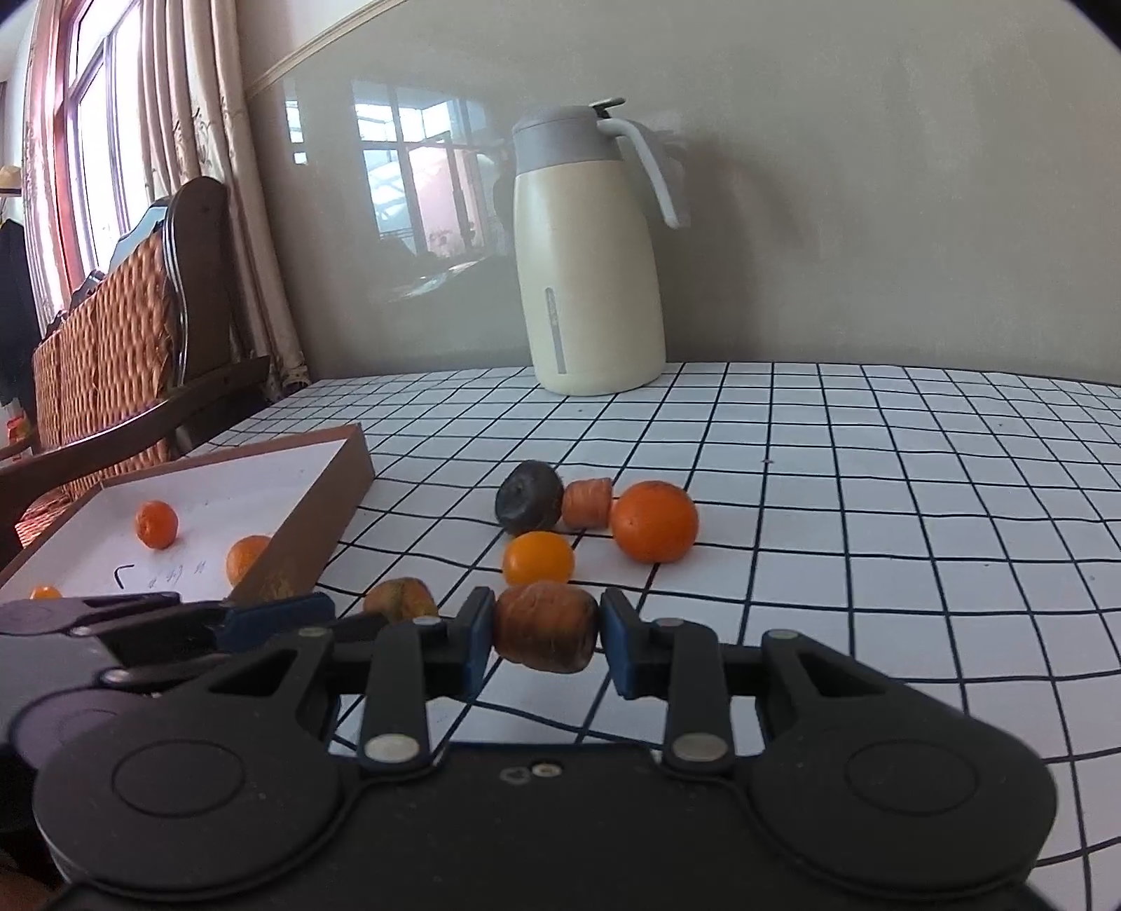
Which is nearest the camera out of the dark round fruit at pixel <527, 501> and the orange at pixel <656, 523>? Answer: The orange.
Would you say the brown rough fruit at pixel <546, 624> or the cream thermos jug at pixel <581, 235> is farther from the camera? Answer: The cream thermos jug.
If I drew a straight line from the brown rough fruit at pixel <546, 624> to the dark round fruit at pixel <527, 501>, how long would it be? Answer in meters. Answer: 0.158 m.
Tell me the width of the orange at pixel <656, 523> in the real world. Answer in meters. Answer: 0.043 m.
